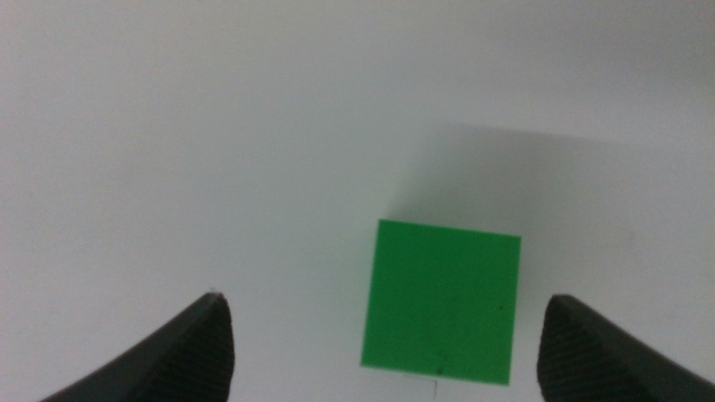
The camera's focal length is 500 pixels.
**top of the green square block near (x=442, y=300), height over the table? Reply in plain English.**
Its top is 1.9 inches up.

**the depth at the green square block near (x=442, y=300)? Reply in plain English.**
Roughly 6.8 inches from the viewpoint.

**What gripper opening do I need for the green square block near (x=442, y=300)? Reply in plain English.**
About 1.9 inches.

